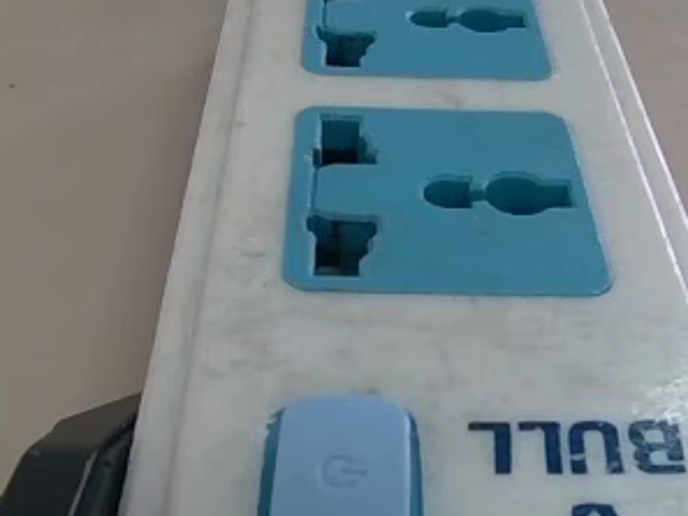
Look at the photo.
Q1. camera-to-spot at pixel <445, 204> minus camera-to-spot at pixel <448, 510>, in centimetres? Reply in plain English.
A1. The range offset of the spot at pixel <445, 204> beyond the spot at pixel <448, 510> is 3.5 centimeters.

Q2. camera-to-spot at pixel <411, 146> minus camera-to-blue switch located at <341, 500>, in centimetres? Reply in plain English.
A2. The range offset of the spot at pixel <411, 146> beyond the blue switch located at <341, 500> is 4.0 centimeters.

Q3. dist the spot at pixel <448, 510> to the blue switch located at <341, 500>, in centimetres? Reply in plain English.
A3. The blue switch located at <341, 500> lies at a distance from the spot at pixel <448, 510> of about 0.9 centimeters.

